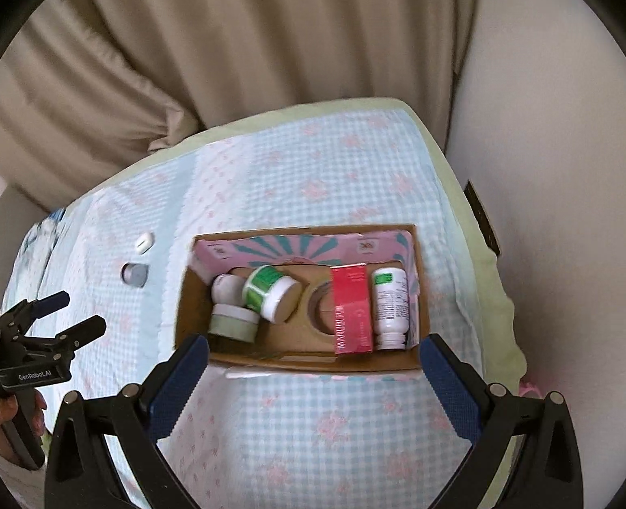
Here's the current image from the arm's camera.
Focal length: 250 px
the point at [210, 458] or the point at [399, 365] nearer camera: the point at [399, 365]
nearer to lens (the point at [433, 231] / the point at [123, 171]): the point at [433, 231]
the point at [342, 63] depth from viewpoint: 56.4cm
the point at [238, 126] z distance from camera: 63.0cm
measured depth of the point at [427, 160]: 43.0cm
